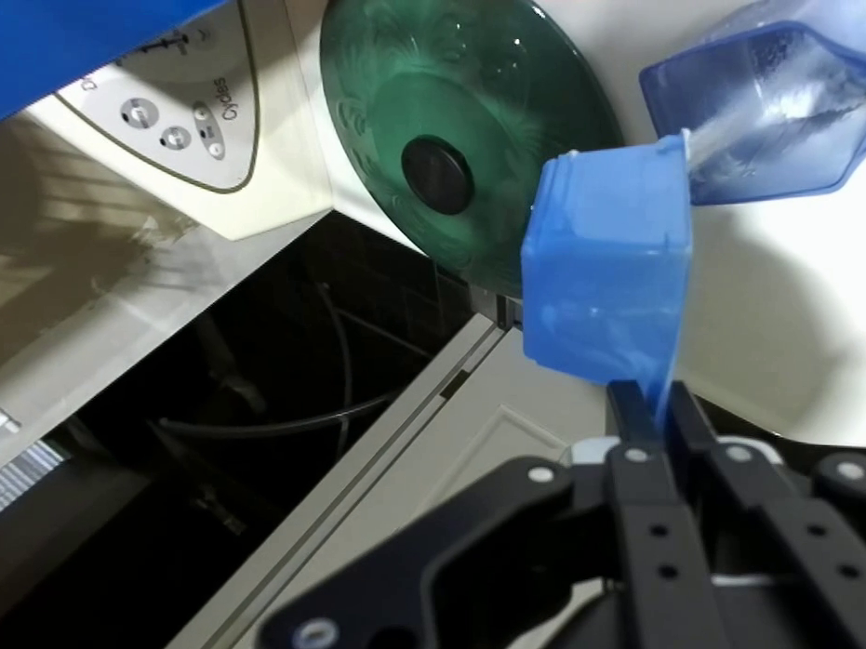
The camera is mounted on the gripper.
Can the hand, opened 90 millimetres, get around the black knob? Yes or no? yes
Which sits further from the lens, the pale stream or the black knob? the black knob
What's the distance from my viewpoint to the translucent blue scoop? 156 millimetres
